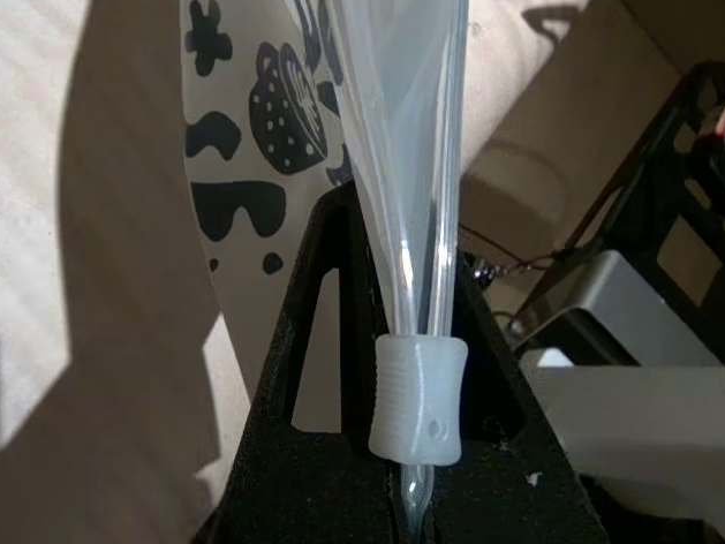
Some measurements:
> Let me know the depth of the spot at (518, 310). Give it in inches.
Maybe 21.1 in.
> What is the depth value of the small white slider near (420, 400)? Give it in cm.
7.4 cm, roughly.
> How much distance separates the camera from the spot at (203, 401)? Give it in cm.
The depth is 21.5 cm.
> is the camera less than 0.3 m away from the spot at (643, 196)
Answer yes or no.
No.
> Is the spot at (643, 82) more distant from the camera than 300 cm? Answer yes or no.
No.
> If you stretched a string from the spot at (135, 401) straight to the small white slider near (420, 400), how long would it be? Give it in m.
They're about 0.149 m apart.
